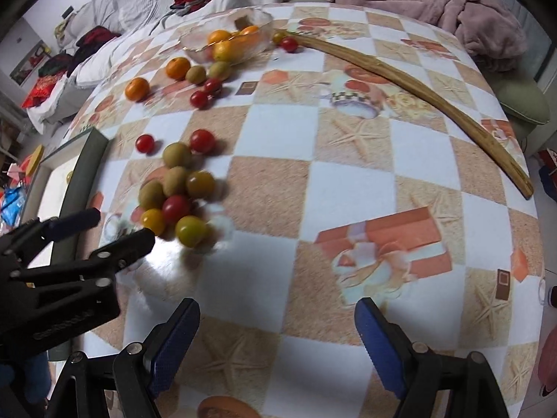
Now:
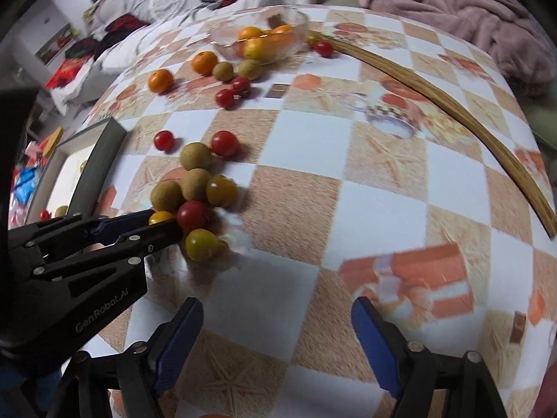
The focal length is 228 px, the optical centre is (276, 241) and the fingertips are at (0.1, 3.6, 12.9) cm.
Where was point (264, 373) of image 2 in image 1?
[257, 347]
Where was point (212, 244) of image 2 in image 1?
[200, 229]
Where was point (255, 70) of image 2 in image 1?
[225, 71]
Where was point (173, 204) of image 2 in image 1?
[158, 200]
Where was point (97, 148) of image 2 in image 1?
[81, 158]
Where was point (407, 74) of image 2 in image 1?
[369, 60]
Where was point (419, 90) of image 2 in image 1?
[381, 74]
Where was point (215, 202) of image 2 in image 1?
[195, 194]
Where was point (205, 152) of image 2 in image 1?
[185, 150]
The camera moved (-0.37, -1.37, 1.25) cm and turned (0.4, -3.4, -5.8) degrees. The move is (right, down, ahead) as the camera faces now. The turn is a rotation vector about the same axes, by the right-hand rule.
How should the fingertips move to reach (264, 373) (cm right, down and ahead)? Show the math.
Match in image 1: (257, 347)
Lens distortion: too large to triangulate
Estimated depth: about 12.7 cm
Right of the camera: about -0.8 cm
Down from the camera: about 8.4 cm
Offset = (right, down, depth) - fingertips = (-0.8, 8.4, 12.7) - (0.1, 3.6, 12.9) = (-0.9, 4.8, -0.2) cm
Is that point where the fingertips would close? no
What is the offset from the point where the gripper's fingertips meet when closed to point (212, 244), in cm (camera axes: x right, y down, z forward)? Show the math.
Match in image 1: (200, 229)
Lens distortion: small
Without the rotation = (200, 229) rotated by (-0.4, 3.4, 5.8) degrees = (216, 224)
Parallax in y = 224 - 244 = -20 px
Pixels from centre = 224 - 241 = -17 px
Depth = (focal length * move down - pixels from centre * move ahead) / parallax = (228 * (-1.37) - (-17) * 1.25) / (-20) = (-312.36 - (-21.25)) / (-20) = -291.11 / (-20) = 14.6 cm
Right of the camera = (x - centre x) * depth / focal length = (212 - 276) * 14.6 / 228 = -4.1 cm
Down from the camera = (y - centre y) * depth / focal length = (244 - 241) * 14.6 / 228 = 0.2 cm
Offset = (right, down, depth) - fingertips = (-4.1, 0.2, 14.6) - (0.1, 3.6, 12.9) = (-4.2, -3.4, 1.7) cm
Is that point where the fingertips would close? no
